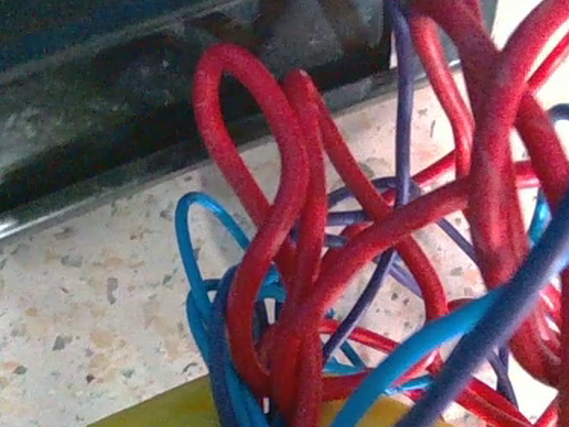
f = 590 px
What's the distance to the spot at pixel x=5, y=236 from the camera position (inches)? Around 3.3 inches.
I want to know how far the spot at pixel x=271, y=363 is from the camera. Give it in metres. Looks like 0.069 metres.
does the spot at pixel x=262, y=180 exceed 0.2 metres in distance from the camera No.
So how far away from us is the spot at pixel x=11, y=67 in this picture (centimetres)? 6.9 centimetres or so.
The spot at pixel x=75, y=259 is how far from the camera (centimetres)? It's 11.2 centimetres away.
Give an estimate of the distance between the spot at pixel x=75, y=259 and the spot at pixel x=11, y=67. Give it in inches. About 2.0 inches, straight-line.
